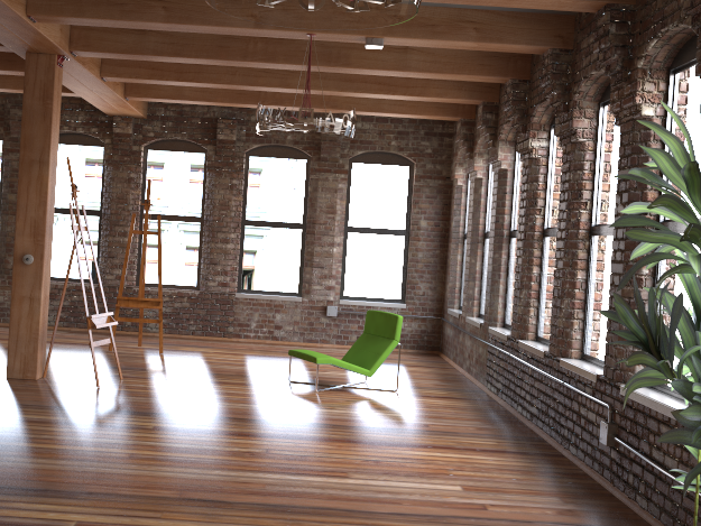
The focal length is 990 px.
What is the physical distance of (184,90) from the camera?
12161 mm

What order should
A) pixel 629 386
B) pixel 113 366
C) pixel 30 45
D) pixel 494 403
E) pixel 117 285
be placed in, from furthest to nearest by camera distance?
1. pixel 117 285
2. pixel 113 366
3. pixel 494 403
4. pixel 30 45
5. pixel 629 386

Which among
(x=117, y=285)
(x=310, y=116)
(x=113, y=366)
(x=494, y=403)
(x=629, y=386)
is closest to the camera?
(x=629, y=386)

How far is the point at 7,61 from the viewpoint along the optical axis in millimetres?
10603

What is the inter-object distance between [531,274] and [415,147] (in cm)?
519

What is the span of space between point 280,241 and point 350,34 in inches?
264

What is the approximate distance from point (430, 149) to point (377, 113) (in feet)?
6.59

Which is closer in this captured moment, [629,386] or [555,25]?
[629,386]

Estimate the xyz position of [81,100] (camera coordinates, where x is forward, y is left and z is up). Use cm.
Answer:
(1393, 383, 231)

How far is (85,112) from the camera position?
1394 centimetres

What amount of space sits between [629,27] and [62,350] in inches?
306

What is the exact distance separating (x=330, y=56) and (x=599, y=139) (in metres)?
2.77

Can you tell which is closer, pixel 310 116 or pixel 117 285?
pixel 310 116

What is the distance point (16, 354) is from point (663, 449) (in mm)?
6064

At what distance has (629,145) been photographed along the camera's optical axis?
21.5 ft

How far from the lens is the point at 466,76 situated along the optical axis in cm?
946

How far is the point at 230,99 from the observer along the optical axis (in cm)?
1219

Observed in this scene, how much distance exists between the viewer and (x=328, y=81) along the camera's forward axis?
1079cm

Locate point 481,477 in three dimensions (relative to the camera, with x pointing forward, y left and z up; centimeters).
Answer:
(657, -86, -140)

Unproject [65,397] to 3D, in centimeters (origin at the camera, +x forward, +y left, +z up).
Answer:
(842, 245, -116)

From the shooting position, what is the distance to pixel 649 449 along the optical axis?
585cm

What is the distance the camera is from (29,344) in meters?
9.23

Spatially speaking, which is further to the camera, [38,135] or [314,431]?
[38,135]
